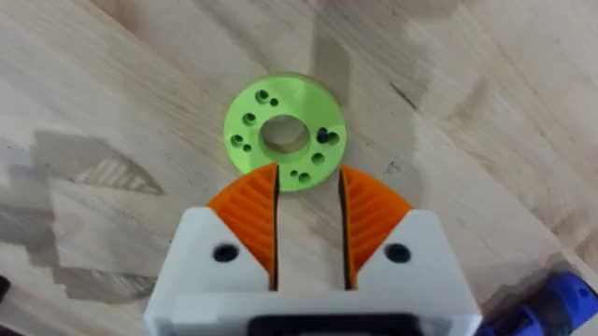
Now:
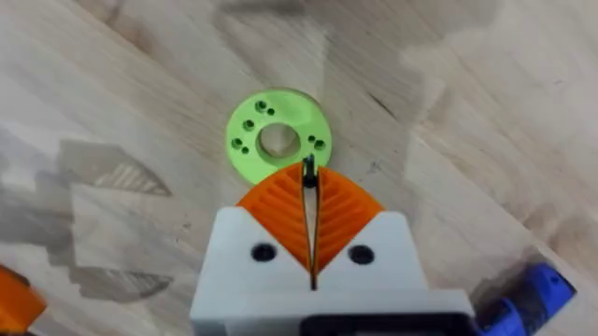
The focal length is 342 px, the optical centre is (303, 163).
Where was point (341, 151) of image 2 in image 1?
[356, 149]
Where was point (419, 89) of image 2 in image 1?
[449, 80]
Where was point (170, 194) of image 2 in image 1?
[162, 192]
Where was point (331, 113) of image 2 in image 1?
[346, 105]
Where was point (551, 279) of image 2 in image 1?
[580, 291]
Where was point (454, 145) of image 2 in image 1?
[484, 144]
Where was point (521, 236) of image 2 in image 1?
[548, 243]
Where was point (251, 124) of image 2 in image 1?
[252, 117]
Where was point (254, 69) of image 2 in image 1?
[258, 53]
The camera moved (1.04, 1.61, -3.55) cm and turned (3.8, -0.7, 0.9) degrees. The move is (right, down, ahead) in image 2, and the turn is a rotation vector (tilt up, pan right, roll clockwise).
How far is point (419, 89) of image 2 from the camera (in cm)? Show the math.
In image 1: (449, 80)
Lens distortion: small
With the camera's turn undone = (449, 80) rotated by (-3.8, 0.7, -0.9) degrees = (451, 101)
Disparity in x = 451 - 419 = 32 px
Pixels from centre = 451 - 303 = 148 px
Depth = (focal length × move right - pixels from centre × move ahead) / disparity = (342 × 1.04 - 148 × (-3.55)) / 32 = (355.68 - (-525.4)) / 32 = 881.08 / 32 = 27.5 cm
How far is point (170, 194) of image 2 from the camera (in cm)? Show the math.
In image 1: (162, 192)
Lens distortion: small
With the camera's turn undone = (162, 192) rotated by (-3.8, 0.7, -0.9) degrees = (166, 217)
Disparity in y = 217 - 194 = 23 px
Pixels from centre = 217 - 163 = 54 px
Depth = (focal length × move down - pixels from centre × move ahead) / disparity = (342 × 1.61 - 54 × (-3.55)) / 23 = (550.62 - (-191.7)) / 23 = 742.32 / 23 = 32.3 cm
